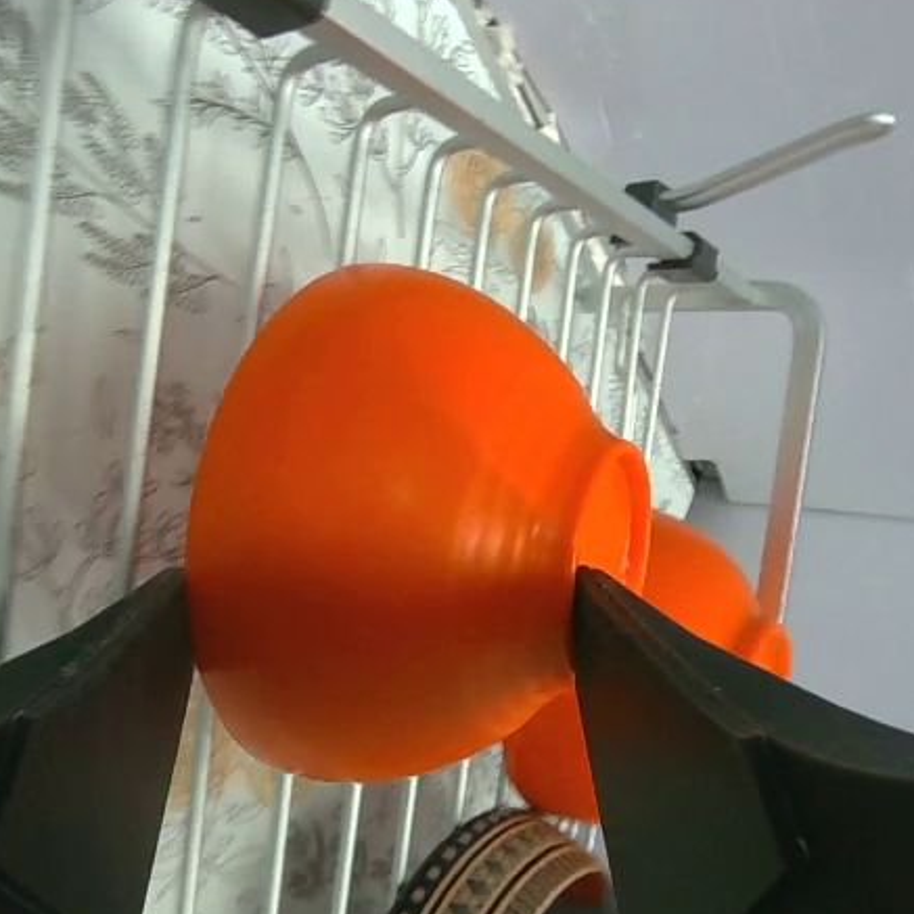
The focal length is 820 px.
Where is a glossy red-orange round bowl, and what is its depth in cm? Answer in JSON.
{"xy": [413, 477], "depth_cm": 13.4}
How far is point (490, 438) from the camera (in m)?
0.140
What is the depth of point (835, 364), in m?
0.382
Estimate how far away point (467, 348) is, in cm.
14.8
